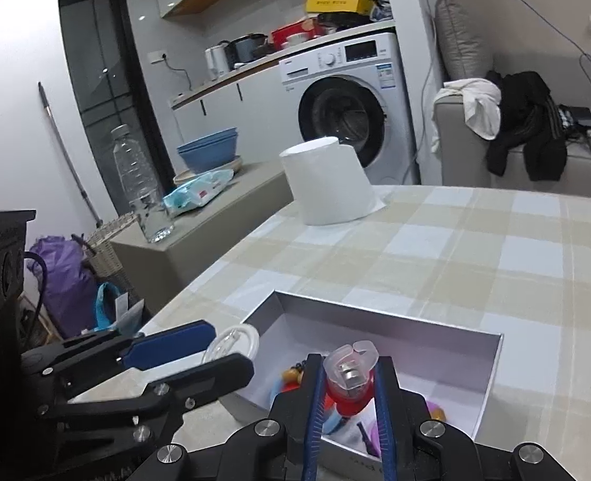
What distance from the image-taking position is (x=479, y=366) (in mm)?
174

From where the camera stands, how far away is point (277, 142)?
1.79 m

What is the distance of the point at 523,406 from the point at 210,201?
634 mm

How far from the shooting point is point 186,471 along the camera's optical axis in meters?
0.06

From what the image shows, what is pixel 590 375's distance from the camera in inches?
5.93

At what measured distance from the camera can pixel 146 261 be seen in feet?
1.91

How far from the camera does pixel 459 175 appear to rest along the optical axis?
105.1 centimetres

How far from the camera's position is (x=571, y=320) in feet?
0.66

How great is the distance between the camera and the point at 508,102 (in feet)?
3.03

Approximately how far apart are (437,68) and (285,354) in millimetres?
1347

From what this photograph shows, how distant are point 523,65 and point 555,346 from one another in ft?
5.10

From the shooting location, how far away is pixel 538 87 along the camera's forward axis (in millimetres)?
907

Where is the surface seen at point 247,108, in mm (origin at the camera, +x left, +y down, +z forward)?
(309, -787, 1828)

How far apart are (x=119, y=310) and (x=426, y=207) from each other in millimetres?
494

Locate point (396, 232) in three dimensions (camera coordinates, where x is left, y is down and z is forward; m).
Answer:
(-0.135, -0.012, 0.421)

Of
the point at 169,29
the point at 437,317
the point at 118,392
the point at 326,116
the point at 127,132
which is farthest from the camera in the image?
the point at 169,29

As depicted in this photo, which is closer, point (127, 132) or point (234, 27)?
point (127, 132)

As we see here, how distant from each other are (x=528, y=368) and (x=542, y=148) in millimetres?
983

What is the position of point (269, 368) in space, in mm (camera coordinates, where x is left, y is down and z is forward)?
(24, 109, 265)

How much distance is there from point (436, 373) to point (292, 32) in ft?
6.67

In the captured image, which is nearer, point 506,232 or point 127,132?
point 506,232

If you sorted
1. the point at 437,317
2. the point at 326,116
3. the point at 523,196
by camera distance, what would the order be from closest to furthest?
the point at 437,317 → the point at 523,196 → the point at 326,116

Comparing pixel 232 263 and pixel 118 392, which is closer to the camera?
pixel 118 392
